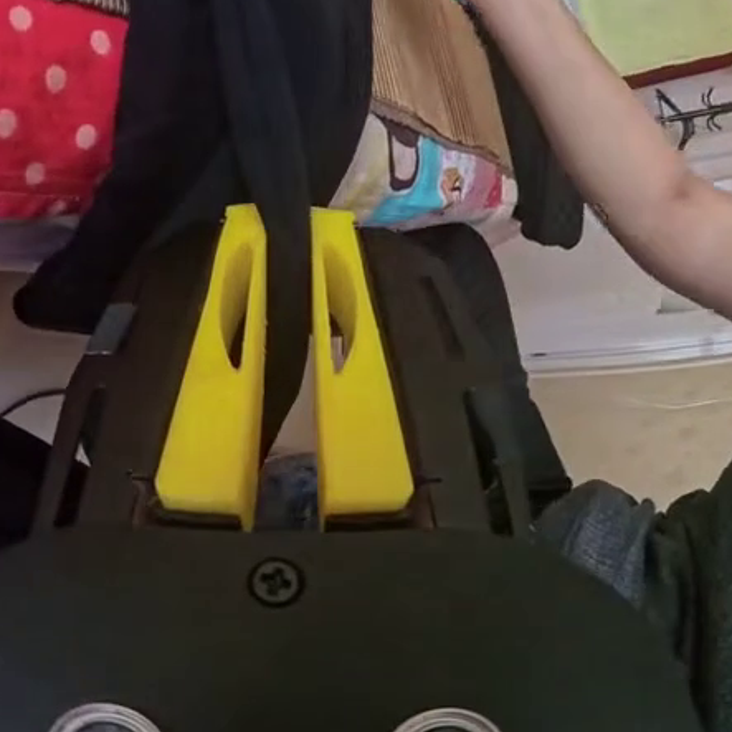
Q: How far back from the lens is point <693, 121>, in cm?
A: 226.3 centimetres
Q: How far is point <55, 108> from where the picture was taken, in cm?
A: 12.4 centimetres
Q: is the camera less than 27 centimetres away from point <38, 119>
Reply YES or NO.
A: YES
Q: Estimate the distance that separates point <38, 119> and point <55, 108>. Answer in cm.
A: 0.8 centimetres
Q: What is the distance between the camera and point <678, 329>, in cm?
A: 280.2 centimetres
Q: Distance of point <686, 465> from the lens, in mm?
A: 1353 millimetres
